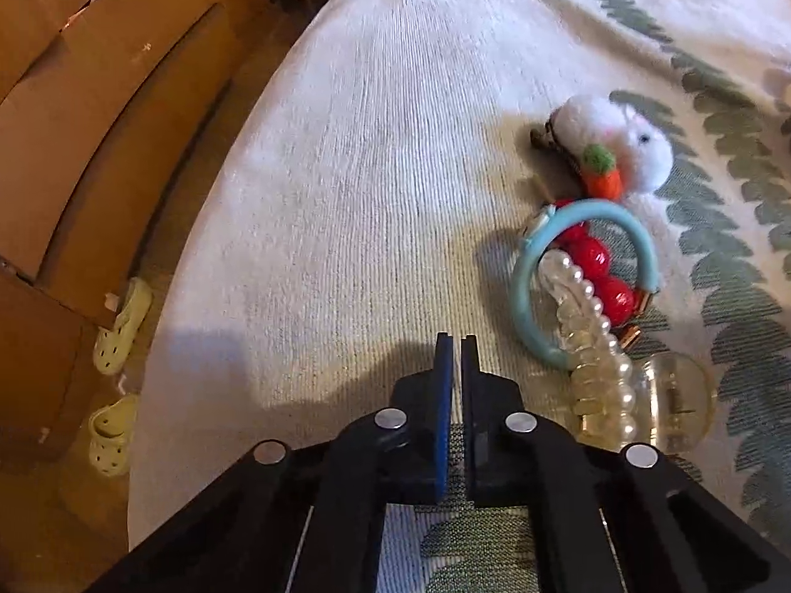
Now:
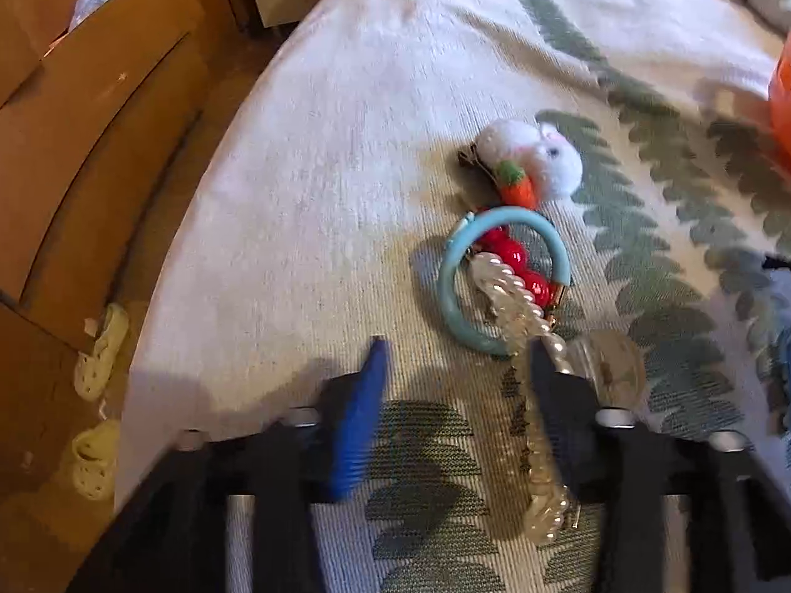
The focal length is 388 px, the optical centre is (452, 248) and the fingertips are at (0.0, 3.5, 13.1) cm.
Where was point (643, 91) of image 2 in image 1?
[719, 77]
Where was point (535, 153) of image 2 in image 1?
[624, 138]
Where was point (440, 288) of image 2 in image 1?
[514, 290]
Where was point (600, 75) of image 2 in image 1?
[673, 56]
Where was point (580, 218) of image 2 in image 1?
[664, 215]
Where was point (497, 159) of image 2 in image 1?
[582, 143]
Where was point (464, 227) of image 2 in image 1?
[546, 221]
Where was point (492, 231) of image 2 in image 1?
[574, 226]
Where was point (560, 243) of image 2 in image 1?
[649, 243]
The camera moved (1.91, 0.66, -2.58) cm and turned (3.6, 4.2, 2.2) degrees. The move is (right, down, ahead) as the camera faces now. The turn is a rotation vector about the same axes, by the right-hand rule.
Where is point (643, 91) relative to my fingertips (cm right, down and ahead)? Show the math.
In image 1: (719, 77)
Lens distortion: too large to triangulate
Depth: about 23.5 cm
Right of the camera: about 13.6 cm
Down from the camera: about -11.2 cm
Offset = (right, down, depth) - fingertips = (13.6, -11.2, 23.5) - (0.0, 3.5, 13.1) = (13.6, -14.7, 10.4) cm
Between the fingers? no
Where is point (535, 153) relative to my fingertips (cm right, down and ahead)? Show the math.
In image 1: (624, 138)
Lens distortion: too large to triangulate
Depth: about 17.4 cm
Right of the camera: about 3.9 cm
Down from the camera: about -4.4 cm
Offset = (right, down, depth) - fingertips = (3.9, -4.4, 17.4) - (0.0, 3.5, 13.1) = (3.9, -7.9, 4.3) cm
Between the fingers? no
